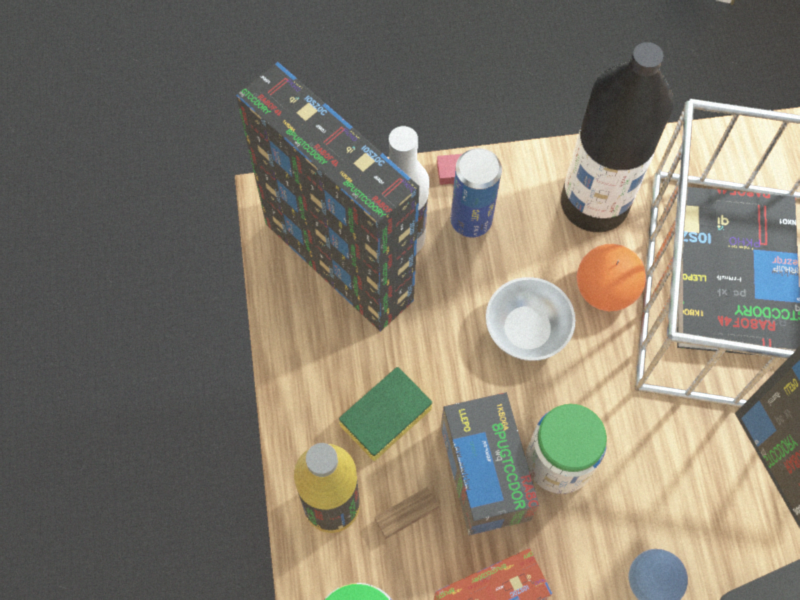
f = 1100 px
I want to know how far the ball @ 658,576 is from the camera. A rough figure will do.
about 1.2 m
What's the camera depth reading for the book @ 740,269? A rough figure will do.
about 1.3 m
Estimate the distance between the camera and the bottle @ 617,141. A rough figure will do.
about 1.2 m
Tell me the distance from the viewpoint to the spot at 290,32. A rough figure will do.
about 2.4 m
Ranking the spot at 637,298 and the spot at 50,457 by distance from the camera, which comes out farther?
the spot at 50,457
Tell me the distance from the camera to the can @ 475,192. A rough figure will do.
about 1.3 m
